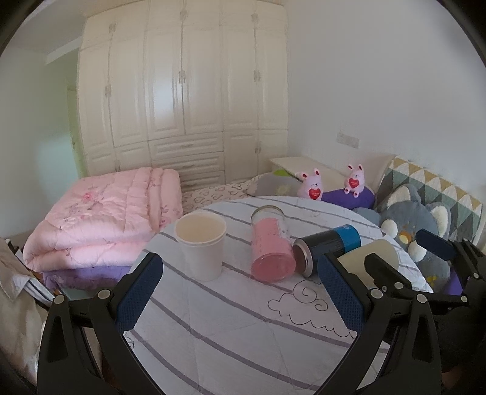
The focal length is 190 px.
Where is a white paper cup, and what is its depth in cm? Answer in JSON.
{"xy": [200, 232], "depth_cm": 24.6}
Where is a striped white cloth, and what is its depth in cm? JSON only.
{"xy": [233, 334], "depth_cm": 18.9}
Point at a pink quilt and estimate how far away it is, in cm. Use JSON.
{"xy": [105, 220], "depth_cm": 69.1}
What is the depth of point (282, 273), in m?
0.258
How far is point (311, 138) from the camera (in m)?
1.702
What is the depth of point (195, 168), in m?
1.960
